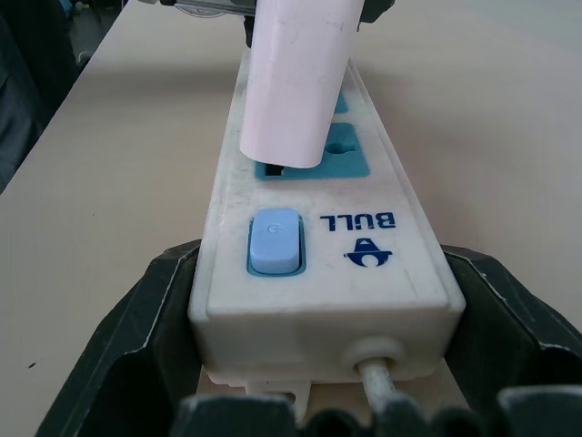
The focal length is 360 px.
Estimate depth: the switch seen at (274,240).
The distance from the camera to the switch seen at (274,240) is 78 mm.
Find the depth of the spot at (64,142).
Looking through the camera, the spot at (64,142) is about 186 mm away.
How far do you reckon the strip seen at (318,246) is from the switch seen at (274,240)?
As the crow flies, the strip seen at (318,246) to the switch seen at (274,240) is 11 mm.
